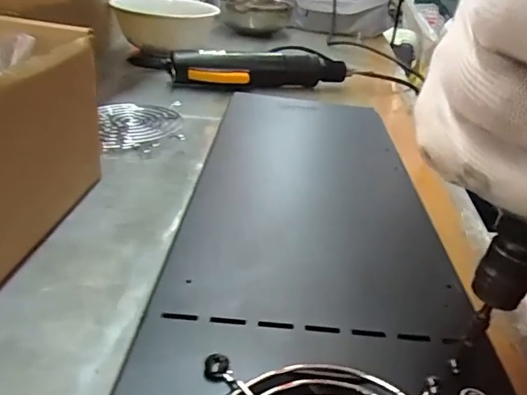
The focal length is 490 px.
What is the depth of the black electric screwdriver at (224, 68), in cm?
57.2
